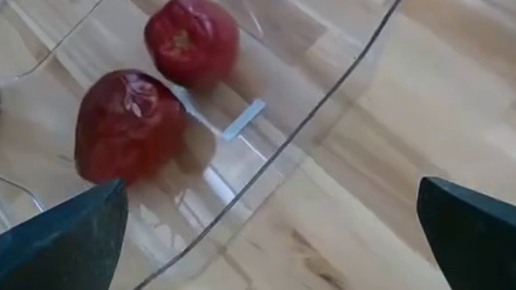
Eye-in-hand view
Before approaching the bright red round fruit at 191,29, the arm must first move 4.5 centimetres to the left and 2.1 centimetres up.
The bright red round fruit at 191,29 sits 26.9 centimetres from the camera.
